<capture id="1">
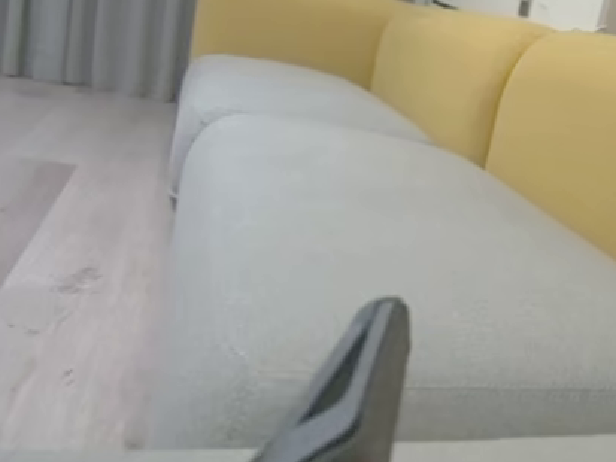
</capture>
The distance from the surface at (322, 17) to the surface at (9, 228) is 4.5 feet.
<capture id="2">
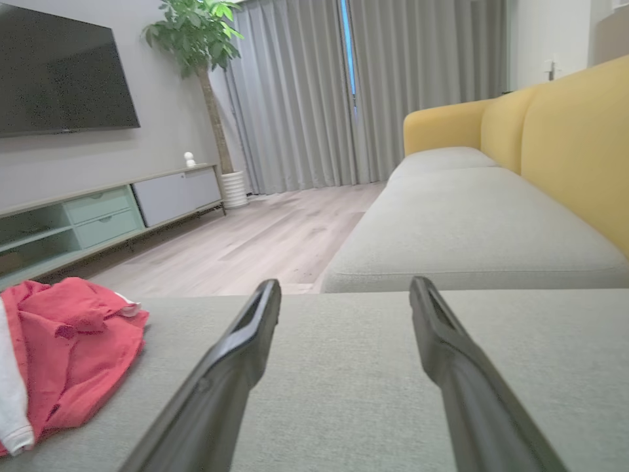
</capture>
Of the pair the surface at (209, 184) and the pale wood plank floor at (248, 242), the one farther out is the surface at (209, 184).
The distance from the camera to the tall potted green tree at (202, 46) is 10.2 feet.
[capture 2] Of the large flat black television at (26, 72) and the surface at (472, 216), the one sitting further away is the large flat black television at (26, 72).
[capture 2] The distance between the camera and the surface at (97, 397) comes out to 1.0 feet.
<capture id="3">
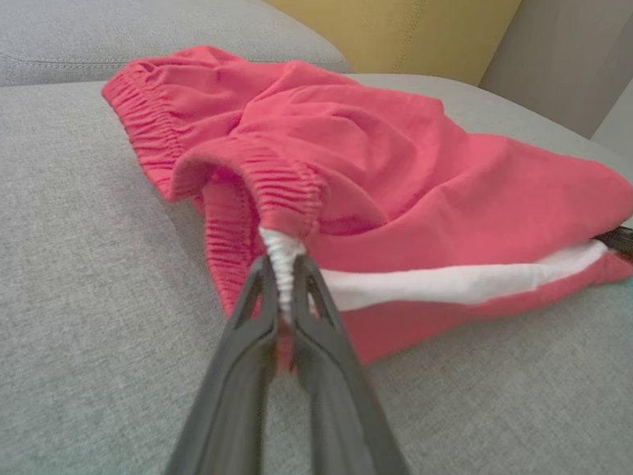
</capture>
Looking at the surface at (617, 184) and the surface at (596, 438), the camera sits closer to the surface at (596, 438).
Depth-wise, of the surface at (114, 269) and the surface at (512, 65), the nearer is the surface at (114, 269).
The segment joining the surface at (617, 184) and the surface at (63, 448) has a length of 1.1 feet.
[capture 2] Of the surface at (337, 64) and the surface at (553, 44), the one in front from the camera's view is the surface at (553, 44).
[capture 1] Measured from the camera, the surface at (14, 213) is 6.0 feet away.
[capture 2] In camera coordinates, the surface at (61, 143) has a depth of 7.3 feet.
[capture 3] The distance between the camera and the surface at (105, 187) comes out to 0.6 feet.
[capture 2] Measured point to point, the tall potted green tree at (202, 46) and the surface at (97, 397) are 11.3 feet apart.
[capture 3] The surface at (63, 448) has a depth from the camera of 0.3 feet.
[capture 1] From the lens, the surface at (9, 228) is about 5.7 feet away.
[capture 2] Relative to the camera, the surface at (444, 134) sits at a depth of 8.3 feet.
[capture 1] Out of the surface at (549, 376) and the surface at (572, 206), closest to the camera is the surface at (549, 376).
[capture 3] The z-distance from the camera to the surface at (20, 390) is 0.4 feet.
